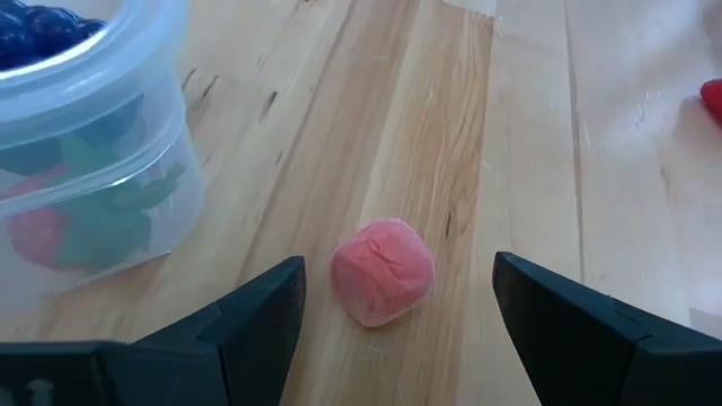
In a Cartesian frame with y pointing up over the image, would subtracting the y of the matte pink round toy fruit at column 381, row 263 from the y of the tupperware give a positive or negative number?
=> positive
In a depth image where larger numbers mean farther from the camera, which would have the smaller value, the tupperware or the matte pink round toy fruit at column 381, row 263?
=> the tupperware
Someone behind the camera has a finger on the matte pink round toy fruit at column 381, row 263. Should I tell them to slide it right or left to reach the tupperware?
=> left
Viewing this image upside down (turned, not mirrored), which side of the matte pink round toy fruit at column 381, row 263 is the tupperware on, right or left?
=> right
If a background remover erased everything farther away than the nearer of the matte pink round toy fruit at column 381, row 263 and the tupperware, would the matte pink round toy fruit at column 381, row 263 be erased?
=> yes
